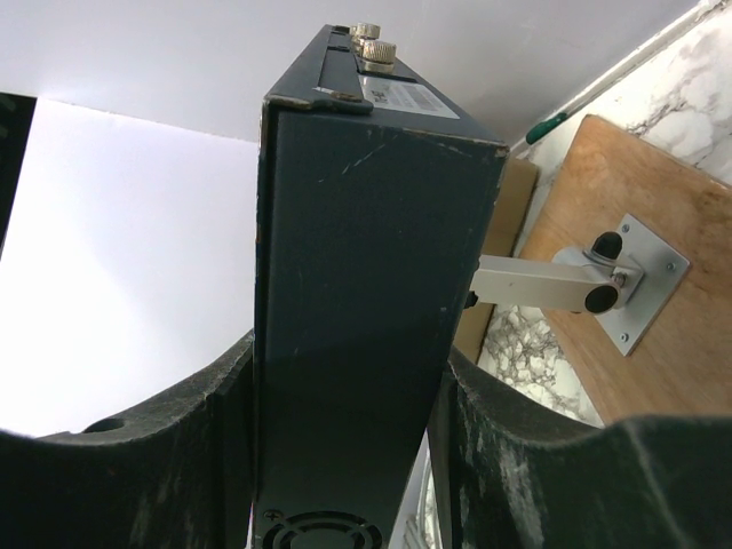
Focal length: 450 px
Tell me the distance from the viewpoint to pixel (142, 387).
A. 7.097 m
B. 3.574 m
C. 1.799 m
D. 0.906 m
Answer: D
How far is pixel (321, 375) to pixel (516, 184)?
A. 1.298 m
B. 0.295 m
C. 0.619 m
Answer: C
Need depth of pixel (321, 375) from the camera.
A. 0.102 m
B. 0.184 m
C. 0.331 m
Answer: A
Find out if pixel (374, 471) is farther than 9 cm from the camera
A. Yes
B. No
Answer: A
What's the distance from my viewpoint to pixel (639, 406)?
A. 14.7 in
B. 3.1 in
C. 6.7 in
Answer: A
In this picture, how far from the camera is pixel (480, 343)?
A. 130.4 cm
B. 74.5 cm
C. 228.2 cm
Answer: B
